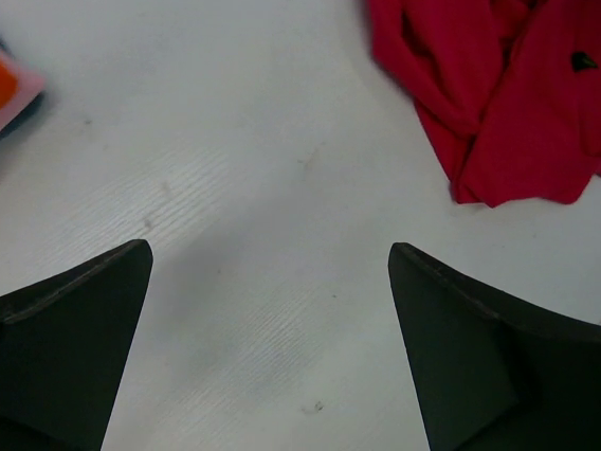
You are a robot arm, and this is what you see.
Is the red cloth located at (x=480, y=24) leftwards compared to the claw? No.
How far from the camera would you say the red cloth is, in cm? 33.4 centimeters.
